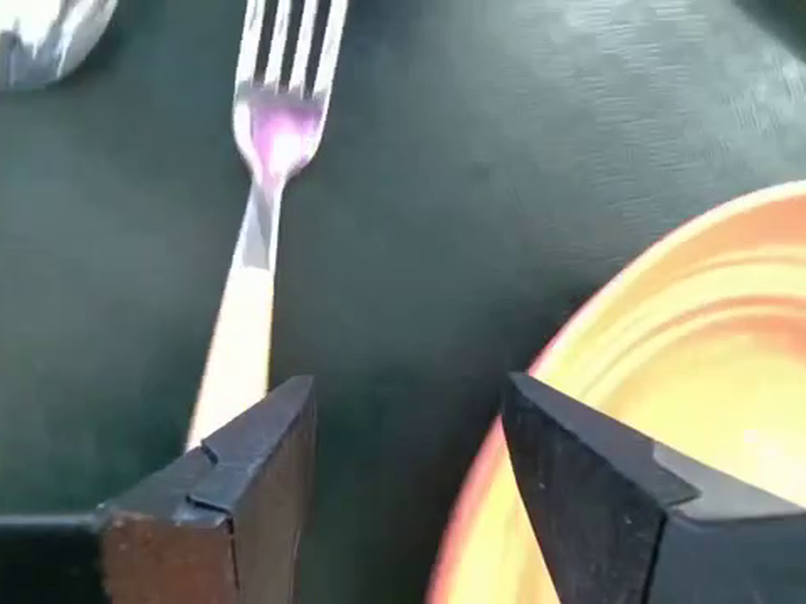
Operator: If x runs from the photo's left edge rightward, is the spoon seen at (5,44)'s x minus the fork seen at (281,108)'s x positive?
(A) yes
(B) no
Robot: B
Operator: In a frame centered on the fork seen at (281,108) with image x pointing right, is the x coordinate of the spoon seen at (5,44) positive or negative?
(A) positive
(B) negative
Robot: B
